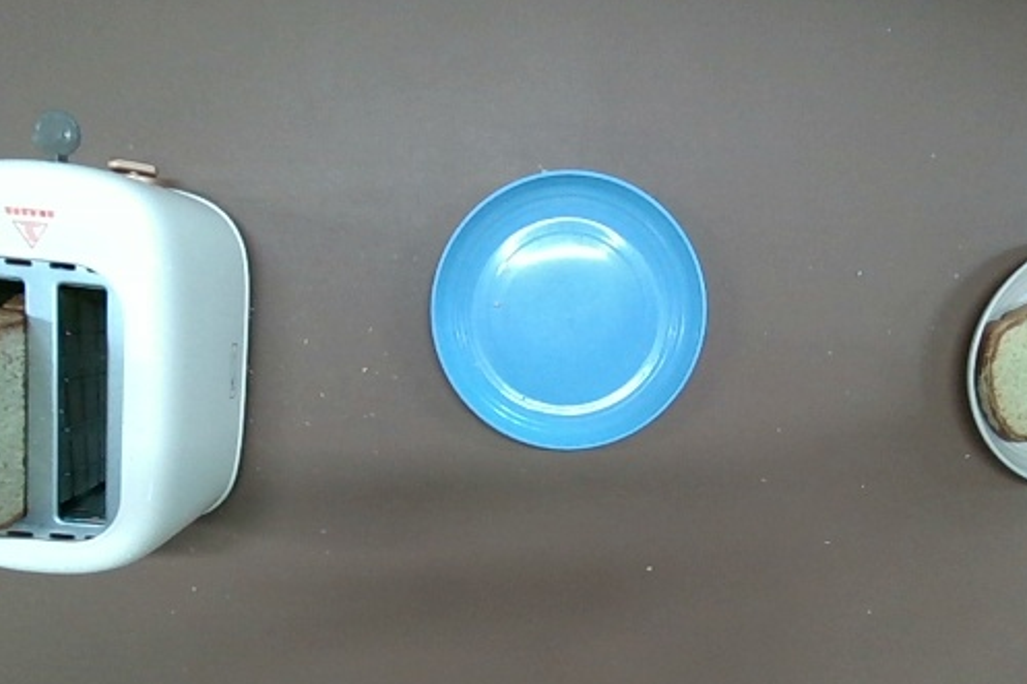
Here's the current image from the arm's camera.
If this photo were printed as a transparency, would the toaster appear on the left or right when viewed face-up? left
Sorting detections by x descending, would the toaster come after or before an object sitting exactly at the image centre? after
